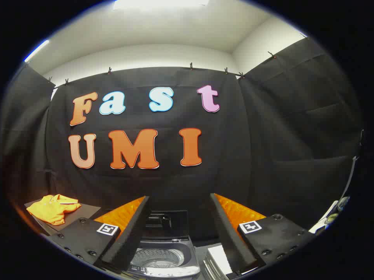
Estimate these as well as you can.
The surface at 259,127 — depth?
Roughly 0.982 meters from the viewpoint.

What distance separates the surface at 107,122 from the camera?
Around 0.822 meters.

Distance, the surface at 122,178 to the surface at 144,56?
About 1.437 meters apart.

What's the camera depth reading for the surface at 122,178?
It's about 0.803 meters away.

does the camera sit more than 0.54 meters from the surface at 144,56
Return a boolean.
True

Estimate how far from the lens the surface at 249,176 is.
It's roughly 1.038 meters from the lens.

